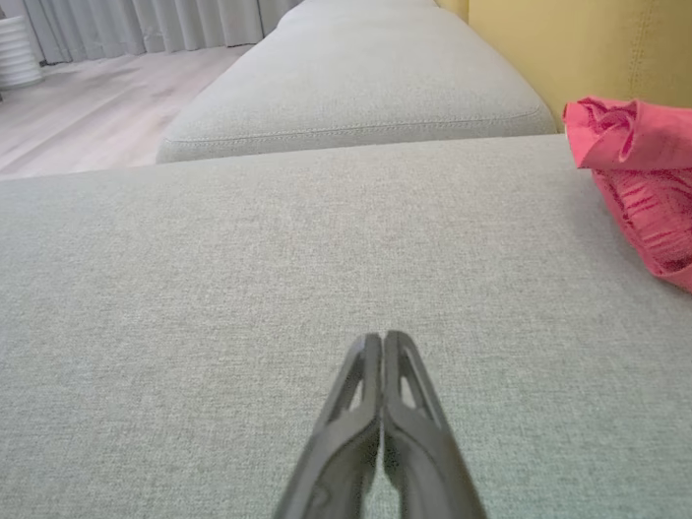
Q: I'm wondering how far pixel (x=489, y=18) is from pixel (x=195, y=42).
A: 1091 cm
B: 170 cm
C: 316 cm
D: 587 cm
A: C: 316 cm
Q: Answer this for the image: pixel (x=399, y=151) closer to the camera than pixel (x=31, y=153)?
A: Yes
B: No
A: A: Yes
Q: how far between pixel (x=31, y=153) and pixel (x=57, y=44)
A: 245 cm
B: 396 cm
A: A: 245 cm
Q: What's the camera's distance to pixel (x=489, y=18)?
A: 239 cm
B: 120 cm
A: B: 120 cm
